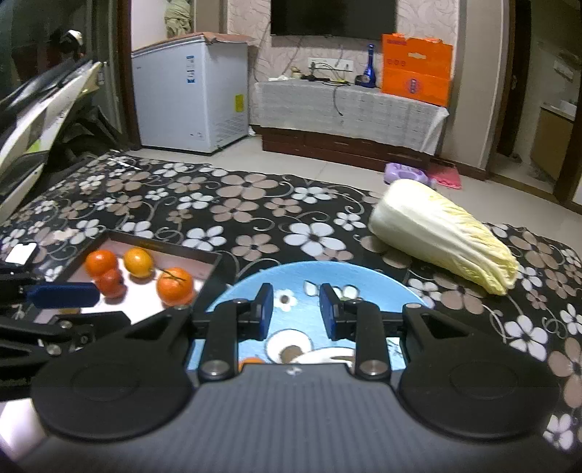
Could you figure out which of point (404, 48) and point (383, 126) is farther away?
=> point (383, 126)
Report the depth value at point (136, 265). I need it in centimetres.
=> 25.6cm
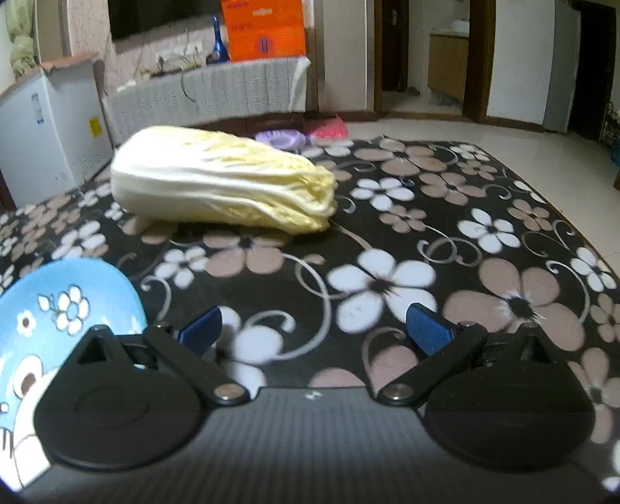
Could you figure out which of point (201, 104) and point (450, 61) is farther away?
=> point (450, 61)
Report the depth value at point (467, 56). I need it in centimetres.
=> 191.3cm
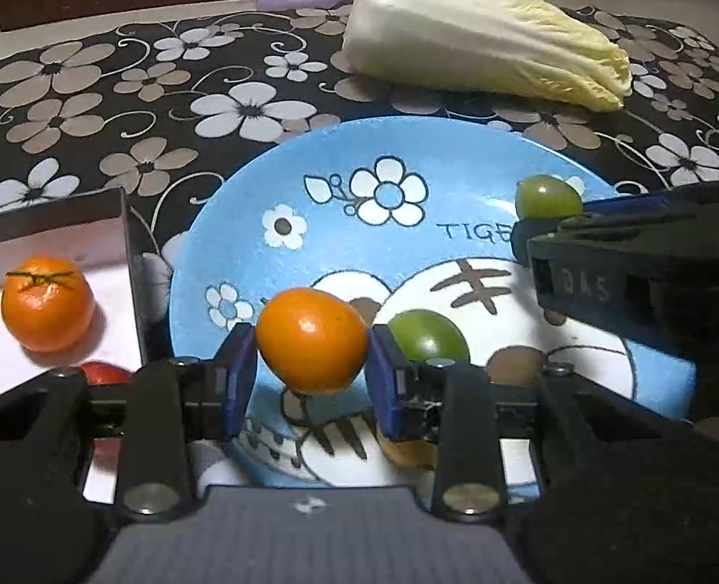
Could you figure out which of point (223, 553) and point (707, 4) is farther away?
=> point (707, 4)
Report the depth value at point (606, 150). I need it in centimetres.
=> 31.8cm
